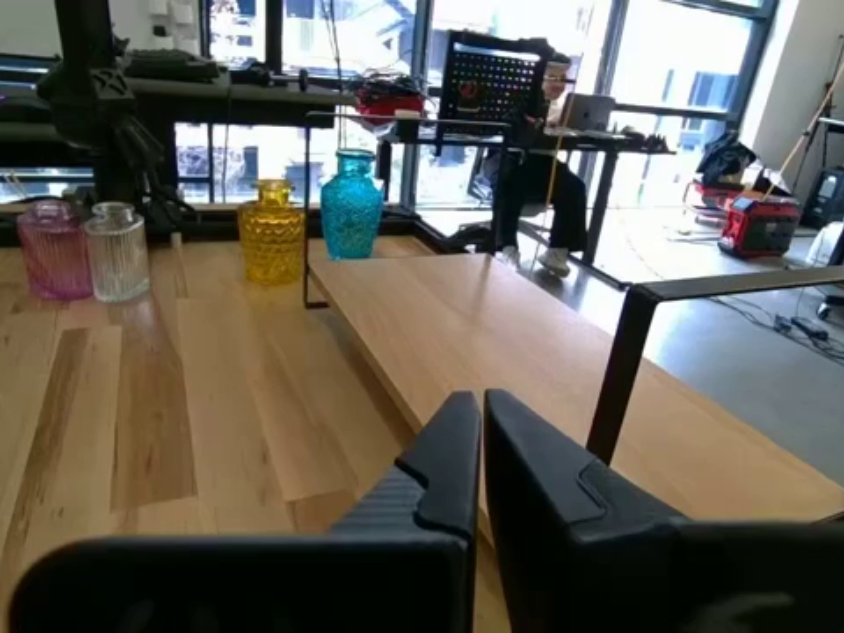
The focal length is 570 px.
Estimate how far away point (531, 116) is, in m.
2.585
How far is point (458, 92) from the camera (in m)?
2.439
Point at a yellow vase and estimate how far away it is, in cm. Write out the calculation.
Pixel: (271, 222)
Endpoints: (271, 180), (271, 283)
Apparent size = 283 - 180 = 103 px
True size ≈ 11.4 cm
Depth = focal length × true size / apparent size = 570 × 11.4 / 103 = 63.1 cm
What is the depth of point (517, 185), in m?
3.023
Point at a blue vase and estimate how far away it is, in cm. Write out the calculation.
Pixel: (350, 194)
Endpoints: (323, 205), (382, 202)
Apparent size = √((382 - 323)² + (205 - 202)²) = 59 px
True size ≈ 6.7 cm
Depth = focal length × true size / apparent size = 570 × 6.7 / 59 = 64.7 cm
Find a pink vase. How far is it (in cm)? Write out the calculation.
Pixel: (50, 227)
Endpoints: (44, 202), (66, 299)
Apparent size = √((66 - 44)² + (299 - 202)²) = 99 px
True size ≈ 8.8 cm
Depth = focal length × true size / apparent size = 570 × 8.8 / 99 = 50.7 cm
